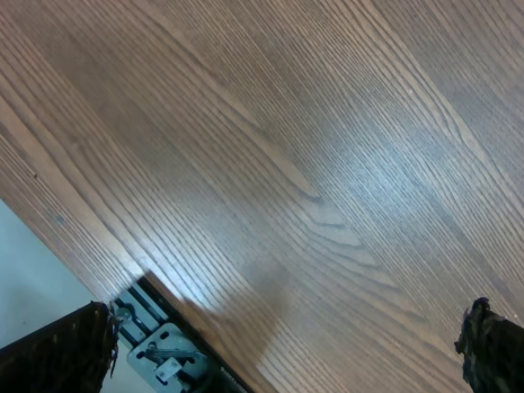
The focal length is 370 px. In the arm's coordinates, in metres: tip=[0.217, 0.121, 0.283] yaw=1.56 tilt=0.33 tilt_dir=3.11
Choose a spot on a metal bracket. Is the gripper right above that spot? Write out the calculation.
Metal bracket: pixel (162, 353)
Spot straight below the gripper: (290, 191)
Gap right in the picture ≈ -0.134 m
Gap up in the picture ≈ -0.172 m
Picture right, in the arm's axes = (cos(yaw), sin(yaw)) = (cos(1.56), sin(1.56)) = (0.011, 1.000)
Picture up, in the arm's axes = (-sin(yaw), cos(yaw)) = (-1.000, 0.011)
Move = gap right * picture right + gap up * picture up = -0.134 * (0.011, 1.000) + (-0.172) * (-1.000, 0.011) = (0.171, -0.136) m
New position = tip + move = (0.217, 0.121) + (0.171, -0.136) = (0.388, -0.015) m
Distance to move = sqrt(0.171^2 + (-0.136)^2) = 0.218 m
Lined up (within 0.02 m)? 0.218 >= 0.02, so no
